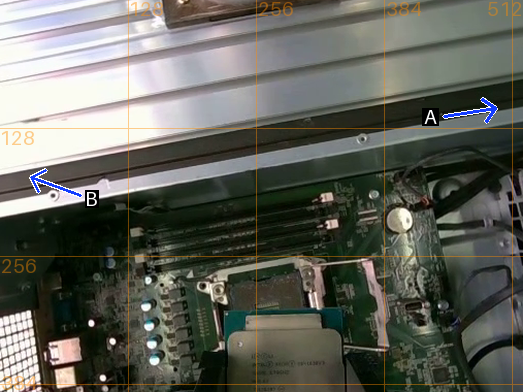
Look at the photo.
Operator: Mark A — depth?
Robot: 17.8 centimeters.
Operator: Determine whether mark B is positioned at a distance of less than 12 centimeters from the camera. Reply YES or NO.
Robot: NO.
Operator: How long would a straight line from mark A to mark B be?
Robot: 20.8 centimeters.
